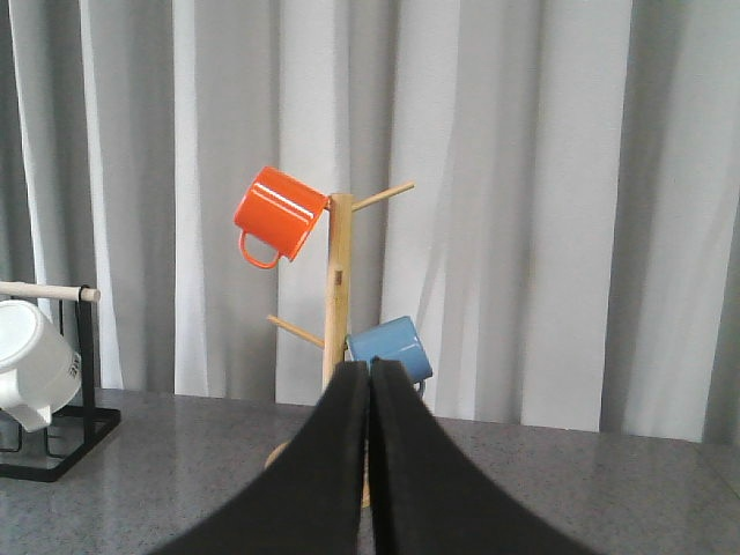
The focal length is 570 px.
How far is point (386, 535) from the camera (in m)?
0.058
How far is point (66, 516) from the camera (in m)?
0.501
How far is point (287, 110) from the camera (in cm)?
66.0
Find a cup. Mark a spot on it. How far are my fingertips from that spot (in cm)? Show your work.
Where the fingertips would meet: at (380, 420), depth ≈ 11.7 cm
Cup: at (39, 364), depth ≈ 52.8 cm
Ahead = object depth − fingertip depth = 52.8 − 11.7 = 41.1 cm
Right of the fingertips ≈ -30.2 cm
Down from the fingertips ≈ 6.1 cm
Total distance = √(ahead² + right² + down²) = √(41.1² + (-30.2)² + 6.1²) = 51.4 cm
